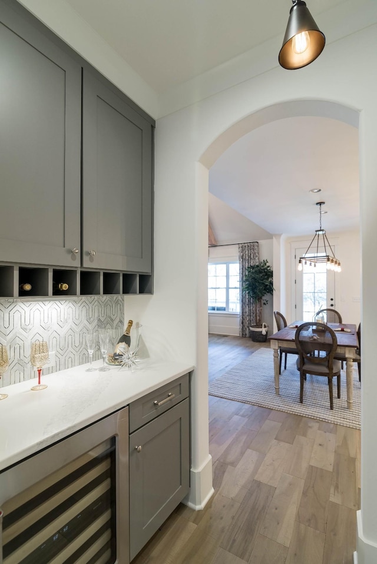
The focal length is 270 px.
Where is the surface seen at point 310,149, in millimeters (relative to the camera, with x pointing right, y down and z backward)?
(1218, -1333, -2744)

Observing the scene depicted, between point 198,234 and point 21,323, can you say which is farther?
point 198,234

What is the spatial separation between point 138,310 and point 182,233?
2.23ft

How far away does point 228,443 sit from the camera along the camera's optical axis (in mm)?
2516

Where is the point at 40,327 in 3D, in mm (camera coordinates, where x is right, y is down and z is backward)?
(-843, 259, -1565)

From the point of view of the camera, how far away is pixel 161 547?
1.48 meters

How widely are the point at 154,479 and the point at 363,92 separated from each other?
2196mm

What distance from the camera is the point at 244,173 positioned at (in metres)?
3.28

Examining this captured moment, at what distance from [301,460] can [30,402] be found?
85.6 inches

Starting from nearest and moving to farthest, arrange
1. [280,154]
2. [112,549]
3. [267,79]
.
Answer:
[112,549]
[267,79]
[280,154]

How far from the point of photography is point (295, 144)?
2.66m

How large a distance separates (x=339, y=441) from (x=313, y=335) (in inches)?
43.8

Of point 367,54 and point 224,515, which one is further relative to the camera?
point 224,515

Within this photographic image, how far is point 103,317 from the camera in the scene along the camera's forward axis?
78.0 inches

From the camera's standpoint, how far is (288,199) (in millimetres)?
4207

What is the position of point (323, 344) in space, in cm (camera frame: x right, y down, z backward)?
(159, 74, -323)

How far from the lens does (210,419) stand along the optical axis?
9.70ft

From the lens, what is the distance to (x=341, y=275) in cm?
661

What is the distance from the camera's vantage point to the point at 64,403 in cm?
121

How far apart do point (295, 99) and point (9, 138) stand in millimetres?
1422

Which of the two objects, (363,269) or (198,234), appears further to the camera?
(198,234)

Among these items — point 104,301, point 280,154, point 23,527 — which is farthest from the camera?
point 280,154

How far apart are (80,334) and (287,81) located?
1942 mm
